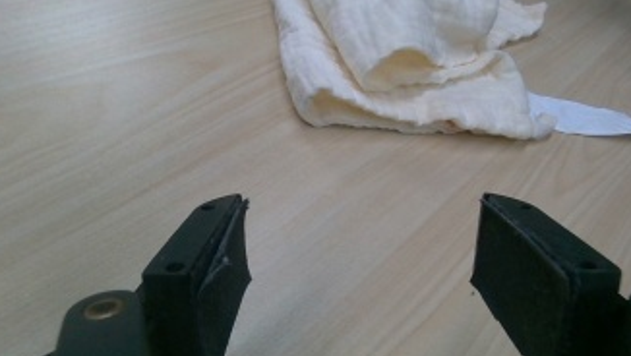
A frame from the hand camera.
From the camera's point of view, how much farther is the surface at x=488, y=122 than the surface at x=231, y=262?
14.7 centimeters

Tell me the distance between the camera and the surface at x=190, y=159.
18.6 centimeters

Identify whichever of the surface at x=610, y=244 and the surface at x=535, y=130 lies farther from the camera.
the surface at x=535, y=130

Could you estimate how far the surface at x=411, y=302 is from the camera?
16.6 centimeters

